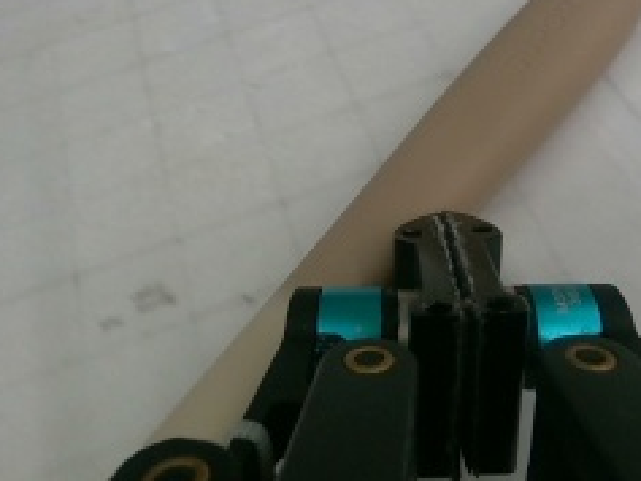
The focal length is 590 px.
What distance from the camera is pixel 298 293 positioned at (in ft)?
0.257

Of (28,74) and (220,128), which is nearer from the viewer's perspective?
(220,128)

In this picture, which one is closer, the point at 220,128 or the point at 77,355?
the point at 77,355

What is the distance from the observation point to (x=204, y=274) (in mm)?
123

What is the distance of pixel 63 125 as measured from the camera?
15.4 centimetres

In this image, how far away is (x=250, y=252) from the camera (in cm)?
12.4

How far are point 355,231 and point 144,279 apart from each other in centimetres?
5.2

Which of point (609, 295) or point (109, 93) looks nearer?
point (609, 295)

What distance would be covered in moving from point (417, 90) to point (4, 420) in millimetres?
109

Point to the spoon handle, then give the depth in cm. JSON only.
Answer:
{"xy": [499, 112], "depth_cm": 9.8}

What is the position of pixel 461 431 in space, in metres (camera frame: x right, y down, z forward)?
(0.018, 0.024, 0.074)

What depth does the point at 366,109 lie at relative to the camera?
13.7 cm

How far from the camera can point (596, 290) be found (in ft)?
0.236

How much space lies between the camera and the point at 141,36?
0.165 m

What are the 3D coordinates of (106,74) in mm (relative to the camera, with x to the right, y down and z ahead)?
(-55, -44, 160)

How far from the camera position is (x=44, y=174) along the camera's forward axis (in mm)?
147

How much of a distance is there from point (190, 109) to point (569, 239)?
94 mm
